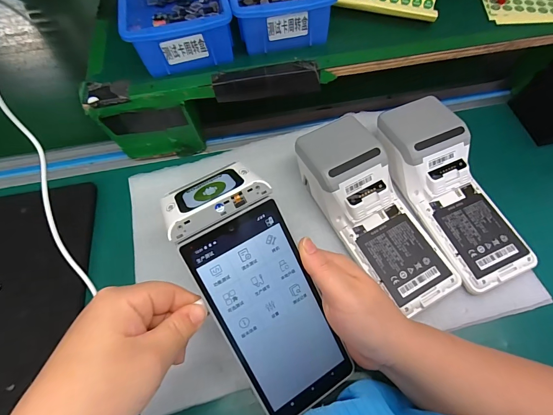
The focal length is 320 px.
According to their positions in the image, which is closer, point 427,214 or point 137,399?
point 137,399

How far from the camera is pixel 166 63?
30.5 cm

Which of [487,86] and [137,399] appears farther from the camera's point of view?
[487,86]

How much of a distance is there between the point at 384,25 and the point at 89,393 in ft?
1.311

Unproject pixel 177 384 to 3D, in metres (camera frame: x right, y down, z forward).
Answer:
(-0.086, 0.154, 0.298)

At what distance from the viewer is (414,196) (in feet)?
1.121

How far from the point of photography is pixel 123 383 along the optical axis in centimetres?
18.0

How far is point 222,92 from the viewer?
12.55 inches

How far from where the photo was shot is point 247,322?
250 millimetres

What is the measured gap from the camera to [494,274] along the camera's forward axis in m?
0.303

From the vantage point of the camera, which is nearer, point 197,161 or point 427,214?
point 427,214

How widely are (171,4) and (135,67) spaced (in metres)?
0.096

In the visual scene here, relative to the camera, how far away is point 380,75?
44.8 cm

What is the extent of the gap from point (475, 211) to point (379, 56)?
0.190 metres

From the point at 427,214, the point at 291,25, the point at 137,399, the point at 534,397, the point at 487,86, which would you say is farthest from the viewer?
the point at 487,86

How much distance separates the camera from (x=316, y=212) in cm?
35.7

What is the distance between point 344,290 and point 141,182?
269 millimetres

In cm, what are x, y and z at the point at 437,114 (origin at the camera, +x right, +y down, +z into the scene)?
(17.3, -10.0, 33.2)

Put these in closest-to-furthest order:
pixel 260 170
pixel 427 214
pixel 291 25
pixel 291 25 < pixel 427 214 < pixel 260 170

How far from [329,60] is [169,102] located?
0.546 ft

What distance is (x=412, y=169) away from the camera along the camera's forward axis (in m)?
0.325

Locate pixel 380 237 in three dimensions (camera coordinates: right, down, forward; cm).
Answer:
(10.5, 3.0, 32.4)

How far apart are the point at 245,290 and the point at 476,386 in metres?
0.177
